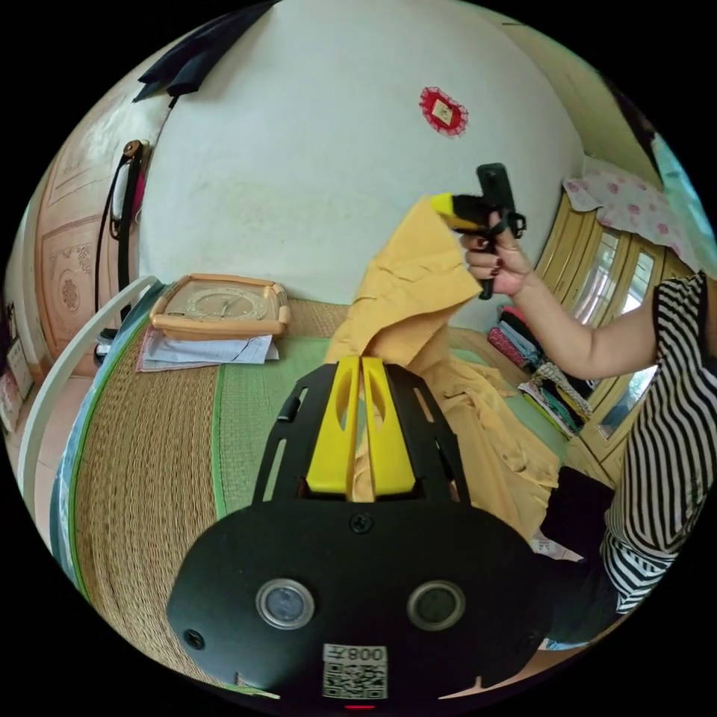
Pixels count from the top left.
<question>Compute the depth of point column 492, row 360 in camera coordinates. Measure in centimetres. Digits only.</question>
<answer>152.1</answer>
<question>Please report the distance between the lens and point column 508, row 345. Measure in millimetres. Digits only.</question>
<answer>1757</answer>
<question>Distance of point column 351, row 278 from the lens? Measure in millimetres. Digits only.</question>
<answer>1182</answer>
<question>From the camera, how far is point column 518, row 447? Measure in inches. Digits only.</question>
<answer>27.7</answer>
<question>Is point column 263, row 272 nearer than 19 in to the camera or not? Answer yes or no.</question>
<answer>no</answer>
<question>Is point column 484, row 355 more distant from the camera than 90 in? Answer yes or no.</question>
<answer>no</answer>
